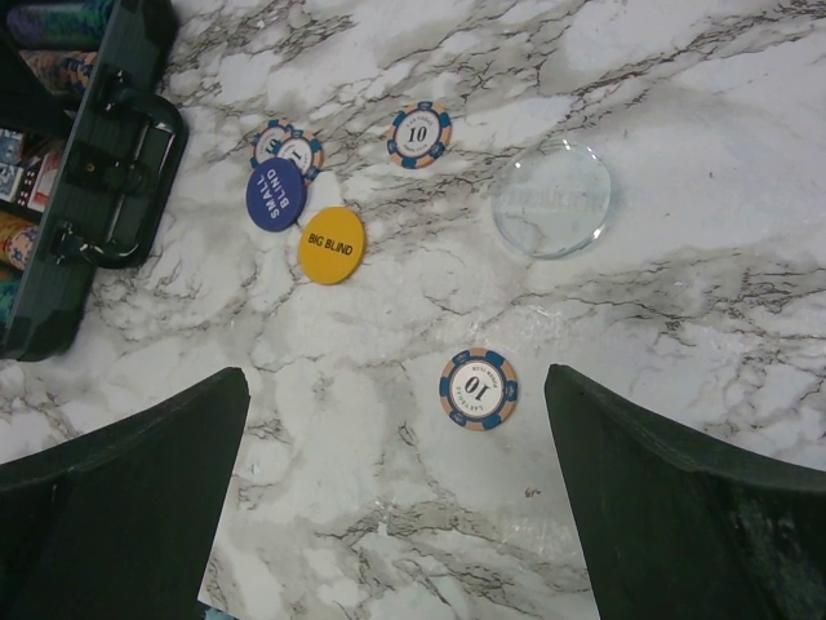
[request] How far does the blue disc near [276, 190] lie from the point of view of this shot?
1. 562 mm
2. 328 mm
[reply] 2. 328 mm
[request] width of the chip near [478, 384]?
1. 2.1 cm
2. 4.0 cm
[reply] 2. 4.0 cm
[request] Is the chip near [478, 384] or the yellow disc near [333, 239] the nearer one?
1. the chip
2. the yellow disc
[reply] 1. the chip
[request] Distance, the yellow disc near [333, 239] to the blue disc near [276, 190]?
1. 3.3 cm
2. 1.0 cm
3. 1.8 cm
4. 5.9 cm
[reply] 4. 5.9 cm
